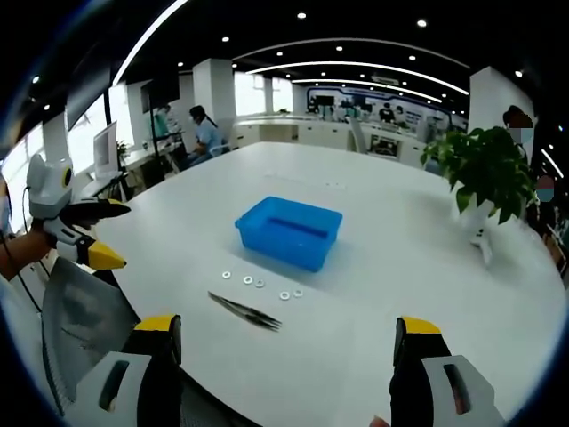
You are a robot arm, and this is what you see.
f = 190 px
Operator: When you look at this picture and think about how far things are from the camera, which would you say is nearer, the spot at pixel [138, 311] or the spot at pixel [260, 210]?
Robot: spot at pixel [138, 311]
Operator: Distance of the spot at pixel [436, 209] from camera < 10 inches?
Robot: No
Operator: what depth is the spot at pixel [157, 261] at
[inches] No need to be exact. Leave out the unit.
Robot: 12
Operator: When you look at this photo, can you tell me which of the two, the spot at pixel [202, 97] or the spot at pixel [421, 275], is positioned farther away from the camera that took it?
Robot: spot at pixel [202, 97]
